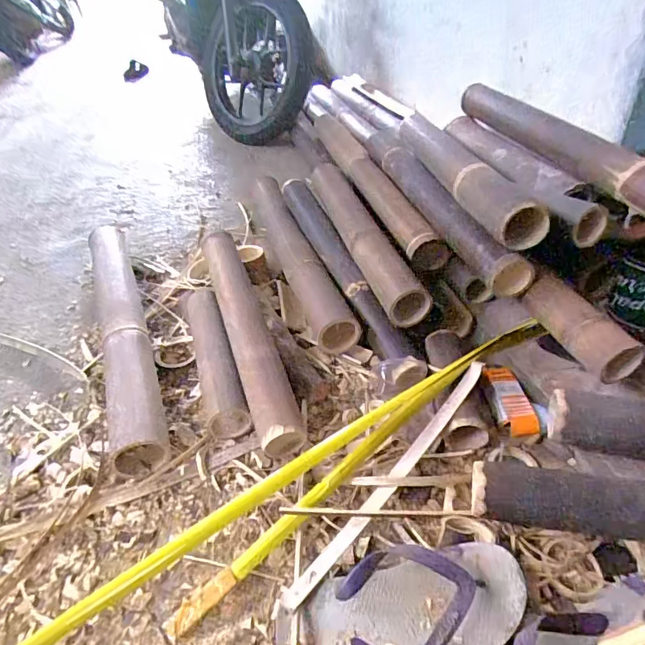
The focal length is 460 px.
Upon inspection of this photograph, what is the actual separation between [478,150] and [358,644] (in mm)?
806

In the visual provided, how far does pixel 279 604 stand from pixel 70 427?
42.5cm

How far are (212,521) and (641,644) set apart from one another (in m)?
0.418

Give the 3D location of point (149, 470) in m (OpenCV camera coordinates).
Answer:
(-0.237, 0.202, 0.631)

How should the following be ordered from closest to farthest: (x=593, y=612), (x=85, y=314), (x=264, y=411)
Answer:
1. (x=593, y=612)
2. (x=264, y=411)
3. (x=85, y=314)

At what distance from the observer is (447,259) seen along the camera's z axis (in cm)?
77.5

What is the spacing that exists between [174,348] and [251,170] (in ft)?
2.365

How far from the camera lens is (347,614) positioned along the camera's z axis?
0.479 m

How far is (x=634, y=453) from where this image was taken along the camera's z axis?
55.4 cm

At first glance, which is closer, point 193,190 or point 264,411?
point 264,411

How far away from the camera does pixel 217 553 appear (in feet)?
1.814

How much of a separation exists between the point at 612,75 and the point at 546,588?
71.9 centimetres

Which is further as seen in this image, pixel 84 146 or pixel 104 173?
pixel 84 146

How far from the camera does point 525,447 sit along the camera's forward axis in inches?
24.82

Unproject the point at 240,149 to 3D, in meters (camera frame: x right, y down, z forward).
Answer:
(-0.261, -0.548, 1.453)

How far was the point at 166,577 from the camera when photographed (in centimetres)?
53.4

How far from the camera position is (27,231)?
1.182 meters

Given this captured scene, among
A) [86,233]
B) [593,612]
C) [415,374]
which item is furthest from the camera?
[86,233]

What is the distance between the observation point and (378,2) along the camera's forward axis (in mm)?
1335

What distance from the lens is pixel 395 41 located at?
1.517 metres

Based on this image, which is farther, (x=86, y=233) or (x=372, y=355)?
(x=86, y=233)

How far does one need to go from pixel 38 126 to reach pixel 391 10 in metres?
1.357

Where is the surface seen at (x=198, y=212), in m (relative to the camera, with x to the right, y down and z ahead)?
(-0.327, -0.289, 1.210)
